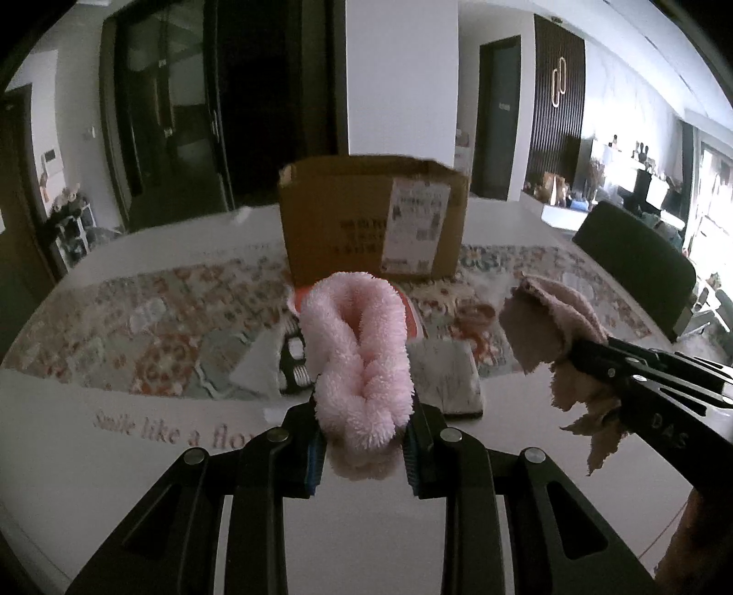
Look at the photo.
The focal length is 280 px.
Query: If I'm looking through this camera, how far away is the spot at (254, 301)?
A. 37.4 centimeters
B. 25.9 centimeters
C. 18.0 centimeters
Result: A. 37.4 centimeters
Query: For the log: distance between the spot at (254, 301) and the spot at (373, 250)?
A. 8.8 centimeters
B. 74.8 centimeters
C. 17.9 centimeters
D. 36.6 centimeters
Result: C. 17.9 centimeters
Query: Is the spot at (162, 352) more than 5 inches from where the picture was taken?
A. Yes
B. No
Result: A. Yes
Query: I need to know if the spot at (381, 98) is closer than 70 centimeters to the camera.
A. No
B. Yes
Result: A. No
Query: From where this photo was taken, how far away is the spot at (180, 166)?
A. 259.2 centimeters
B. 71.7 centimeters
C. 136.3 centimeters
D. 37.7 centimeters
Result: C. 136.3 centimeters
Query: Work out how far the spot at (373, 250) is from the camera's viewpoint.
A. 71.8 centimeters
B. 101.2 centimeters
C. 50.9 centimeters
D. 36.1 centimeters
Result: D. 36.1 centimeters
